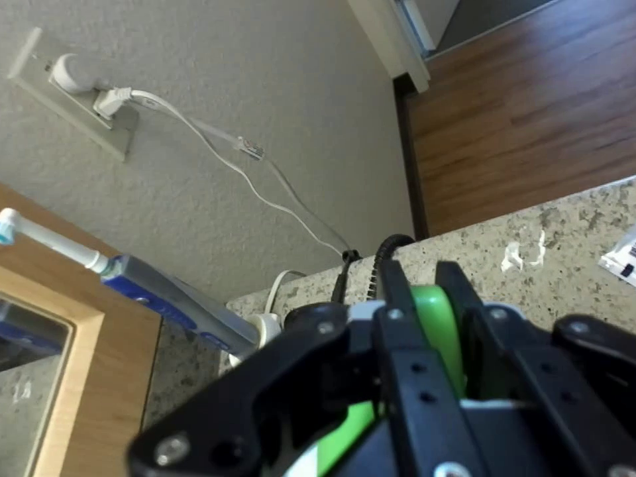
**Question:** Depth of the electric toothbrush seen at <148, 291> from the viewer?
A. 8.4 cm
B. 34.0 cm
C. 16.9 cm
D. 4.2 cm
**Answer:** B.

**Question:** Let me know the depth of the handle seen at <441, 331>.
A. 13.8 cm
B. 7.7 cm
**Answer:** A.

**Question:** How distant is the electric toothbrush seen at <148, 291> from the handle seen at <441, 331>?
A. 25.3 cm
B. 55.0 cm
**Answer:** A.

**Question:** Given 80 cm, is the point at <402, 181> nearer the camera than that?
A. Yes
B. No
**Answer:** B.

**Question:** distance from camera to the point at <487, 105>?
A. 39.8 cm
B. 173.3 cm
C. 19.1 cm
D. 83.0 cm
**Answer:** B.

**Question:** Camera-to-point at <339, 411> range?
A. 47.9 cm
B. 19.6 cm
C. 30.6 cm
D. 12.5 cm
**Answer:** D.

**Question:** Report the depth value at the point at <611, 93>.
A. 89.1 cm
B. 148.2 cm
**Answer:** B.

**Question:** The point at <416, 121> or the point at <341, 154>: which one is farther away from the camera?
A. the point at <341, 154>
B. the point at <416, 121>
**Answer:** B.

